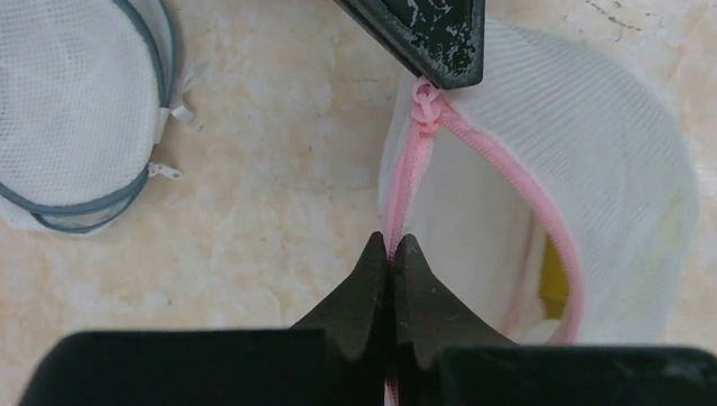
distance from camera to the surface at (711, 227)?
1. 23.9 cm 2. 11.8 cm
1. 23.9 cm
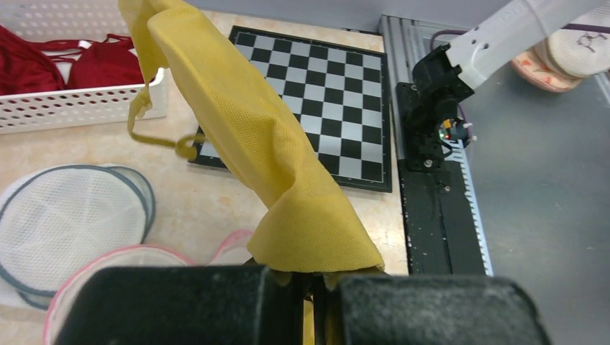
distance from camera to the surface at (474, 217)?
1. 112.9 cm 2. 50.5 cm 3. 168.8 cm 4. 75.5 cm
2. 50.5 cm
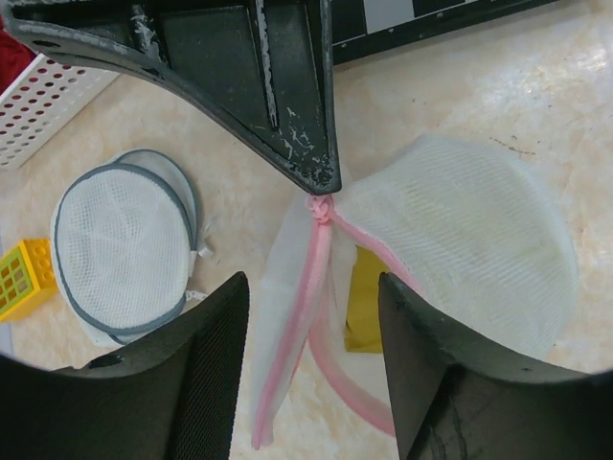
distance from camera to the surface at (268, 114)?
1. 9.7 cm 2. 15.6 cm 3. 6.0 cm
2. 15.6 cm
